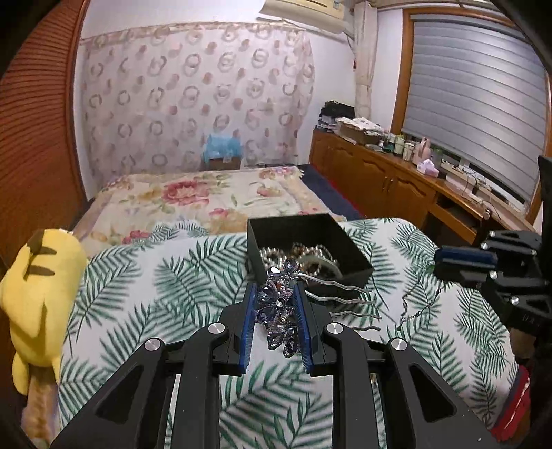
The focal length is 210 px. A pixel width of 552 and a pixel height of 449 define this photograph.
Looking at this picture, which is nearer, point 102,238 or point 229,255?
point 229,255

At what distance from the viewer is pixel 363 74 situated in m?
1.58

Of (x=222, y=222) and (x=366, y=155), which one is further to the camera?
(x=366, y=155)

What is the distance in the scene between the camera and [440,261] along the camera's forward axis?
0.12 meters

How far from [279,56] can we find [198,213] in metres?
1.79

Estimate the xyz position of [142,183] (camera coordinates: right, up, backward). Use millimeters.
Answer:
(-808, 313, -1075)

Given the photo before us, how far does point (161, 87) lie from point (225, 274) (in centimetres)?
197.4

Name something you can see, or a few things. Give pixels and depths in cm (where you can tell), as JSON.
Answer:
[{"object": "yellow plush toy", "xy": [38, 290]}, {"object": "open black box", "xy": [352, 264], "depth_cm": 27.2}, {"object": "floral quilt", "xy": [192, 196], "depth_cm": 104.0}, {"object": "wooden cabinet", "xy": [396, 179], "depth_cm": 130.5}, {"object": "leaf-print cover", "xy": [165, 297], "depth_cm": 23.2}]

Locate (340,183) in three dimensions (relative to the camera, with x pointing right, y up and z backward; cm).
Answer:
(60.5, 48.2, -189.1)

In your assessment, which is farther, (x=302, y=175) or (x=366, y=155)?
(x=366, y=155)

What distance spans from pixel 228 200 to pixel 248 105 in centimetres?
128.2

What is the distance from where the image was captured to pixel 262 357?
0.624 feet

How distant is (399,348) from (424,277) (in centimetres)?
32.8

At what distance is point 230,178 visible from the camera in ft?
4.15

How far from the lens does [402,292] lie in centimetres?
27.6

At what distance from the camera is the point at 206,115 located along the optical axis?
168.0cm

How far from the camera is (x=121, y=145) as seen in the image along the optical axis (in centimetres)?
147.2

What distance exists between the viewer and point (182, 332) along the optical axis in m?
0.20
